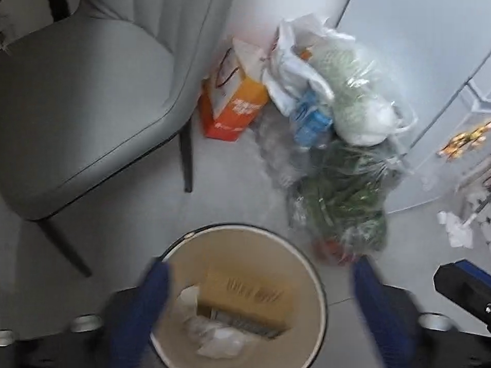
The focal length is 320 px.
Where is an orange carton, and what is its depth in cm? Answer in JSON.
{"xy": [235, 95], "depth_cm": 86.9}
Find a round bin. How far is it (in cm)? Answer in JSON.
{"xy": [269, 366], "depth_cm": 42.9}
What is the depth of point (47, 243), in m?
0.72
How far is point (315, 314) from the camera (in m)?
0.42
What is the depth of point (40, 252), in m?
0.71
